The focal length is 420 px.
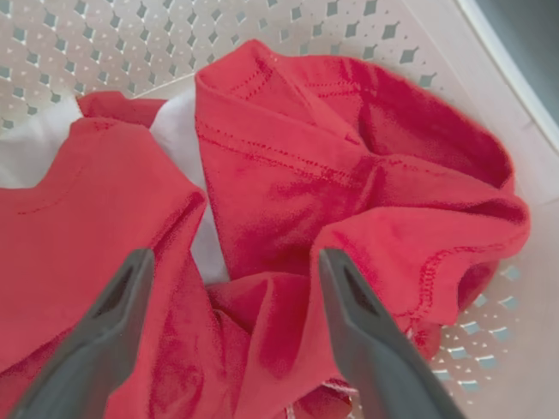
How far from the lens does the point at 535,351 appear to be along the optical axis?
14.8cm

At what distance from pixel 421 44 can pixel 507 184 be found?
6.3 centimetres

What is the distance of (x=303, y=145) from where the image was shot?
15.7 cm

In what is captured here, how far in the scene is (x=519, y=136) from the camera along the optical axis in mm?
162

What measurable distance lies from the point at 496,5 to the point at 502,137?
0.05 metres

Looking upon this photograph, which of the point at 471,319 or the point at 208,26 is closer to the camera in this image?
the point at 471,319

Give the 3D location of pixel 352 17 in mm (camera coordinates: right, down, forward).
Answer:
(30, -79, 182)

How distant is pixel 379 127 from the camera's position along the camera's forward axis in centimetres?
18.2

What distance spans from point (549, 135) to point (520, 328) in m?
0.07

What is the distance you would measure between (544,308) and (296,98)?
0.12 meters

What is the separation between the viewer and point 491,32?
0.15 metres

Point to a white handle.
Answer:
(542,32)

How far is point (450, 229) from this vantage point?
148mm

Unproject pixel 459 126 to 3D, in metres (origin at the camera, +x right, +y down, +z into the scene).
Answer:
(0.069, -0.032, 0.172)

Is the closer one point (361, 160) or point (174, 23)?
point (361, 160)

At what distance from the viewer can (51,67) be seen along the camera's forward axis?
179 mm

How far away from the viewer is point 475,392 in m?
0.15
